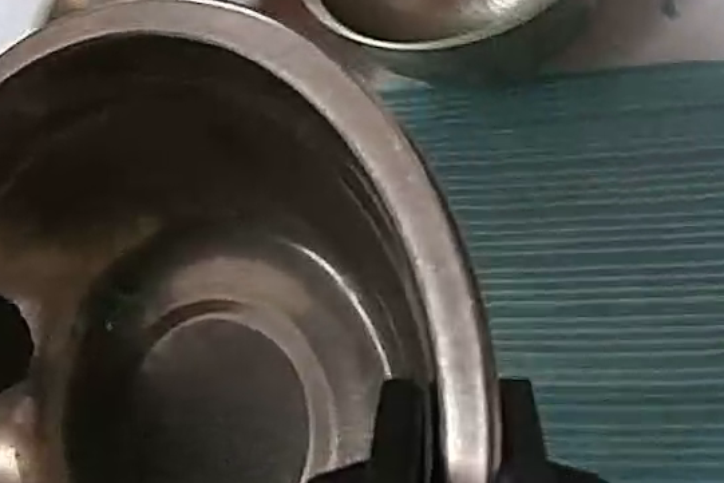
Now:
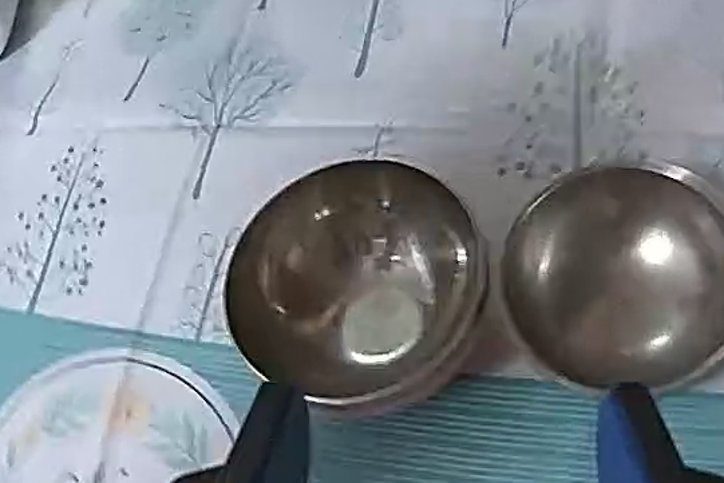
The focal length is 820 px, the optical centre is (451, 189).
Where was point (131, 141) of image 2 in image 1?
out of view
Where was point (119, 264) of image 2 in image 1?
out of view
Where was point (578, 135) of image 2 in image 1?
out of view
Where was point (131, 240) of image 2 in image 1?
hidden
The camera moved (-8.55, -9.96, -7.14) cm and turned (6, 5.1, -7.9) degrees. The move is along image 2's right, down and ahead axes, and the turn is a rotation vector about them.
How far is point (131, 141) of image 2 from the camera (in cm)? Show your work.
Match in image 1: out of view, so can't triangulate
Depth ~ 51.0 cm
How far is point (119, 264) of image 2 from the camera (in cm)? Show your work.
Match in image 1: out of view, so can't triangulate
Depth ~ 46.0 cm
